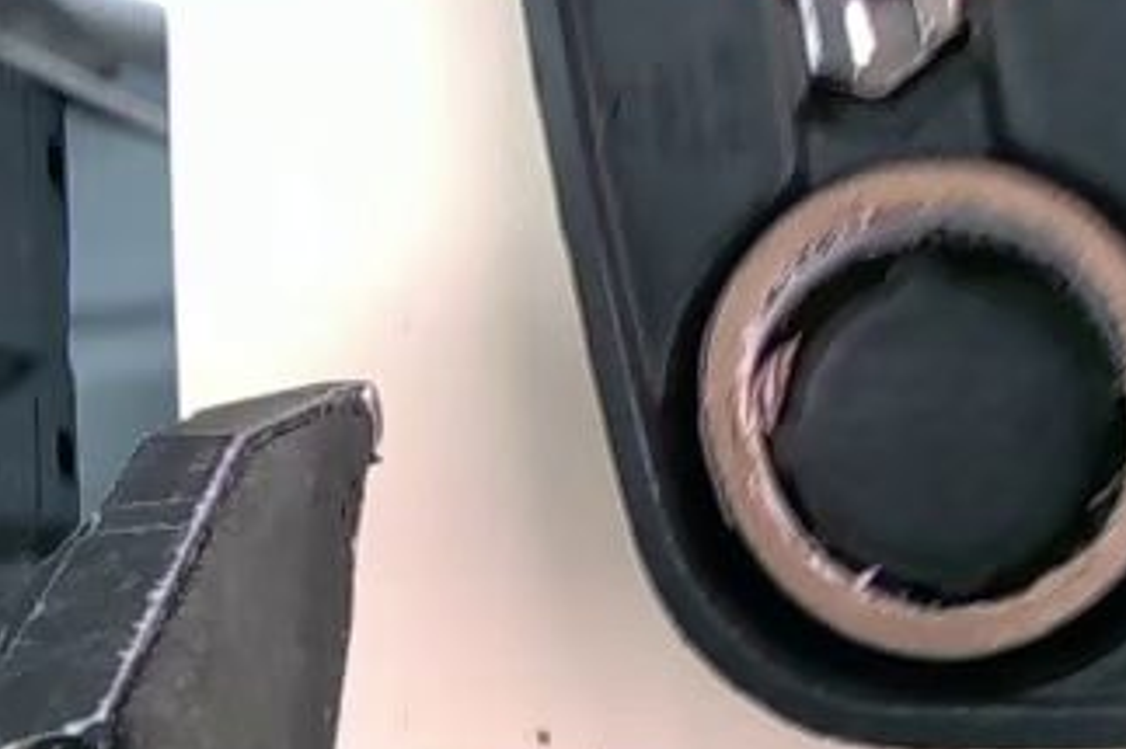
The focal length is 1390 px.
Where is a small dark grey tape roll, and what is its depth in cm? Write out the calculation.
Position in the image: (970, 203)
Endpoints: (944, 161), (944, 660)
Apparent size = 660 - 161 = 499 px
Actual size ≈ 5.2 cm
Distance from the camera = focal length * actual size / apparent size = 1390 * 5.2 / 499 = 14.5 cm
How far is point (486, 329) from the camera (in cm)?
17.9
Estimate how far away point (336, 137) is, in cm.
18.7
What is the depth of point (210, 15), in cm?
19.4
